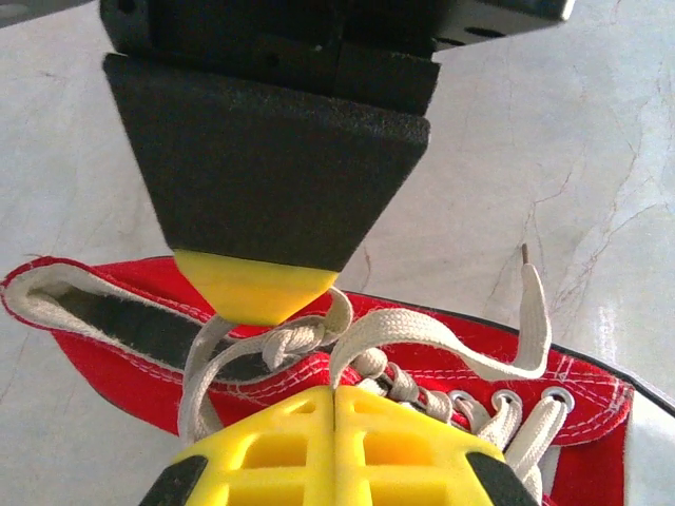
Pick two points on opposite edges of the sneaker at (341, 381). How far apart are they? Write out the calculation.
Actual size ≈ 19.7 cm
Edge pixels: (85, 377), (652, 387)
Size in the image = √((652 − 85)² + (387 − 377)²) = 567 px
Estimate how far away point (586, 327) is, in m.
0.181
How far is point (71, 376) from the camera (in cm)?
18.7
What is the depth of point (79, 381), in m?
0.186
